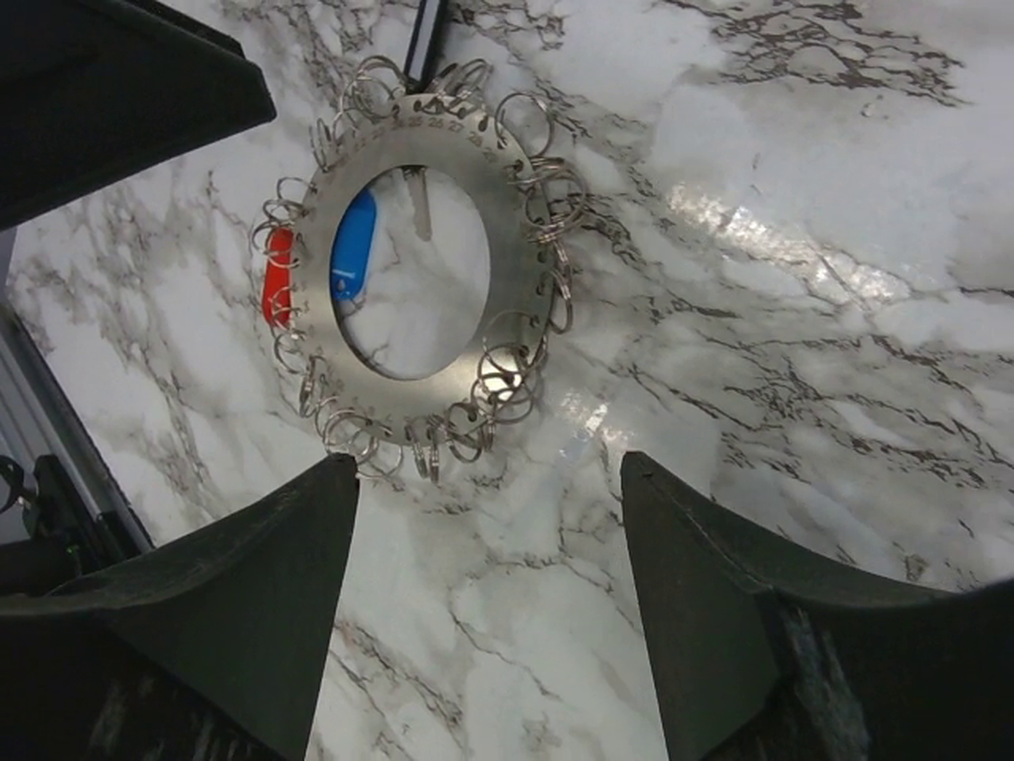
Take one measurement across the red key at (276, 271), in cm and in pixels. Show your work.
Physical size ≈ 4.6 cm
Opposite edges: (275, 325), (278, 229)
Size in the image = √((278 − 275)² + (325 − 229)²) = 96 px
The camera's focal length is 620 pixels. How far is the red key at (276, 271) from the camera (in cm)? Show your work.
Distance from the camera = focal length × physical size / size in the image = 620 × 4.6 / 96 = 29.7 cm
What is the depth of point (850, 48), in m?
0.17
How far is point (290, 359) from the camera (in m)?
0.30
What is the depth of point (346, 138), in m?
0.27
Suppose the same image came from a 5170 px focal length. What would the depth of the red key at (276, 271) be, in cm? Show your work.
Distance from the camera = focal length × physical size / size in the image = 5170 × 4.6 / 96 = 247.7 cm
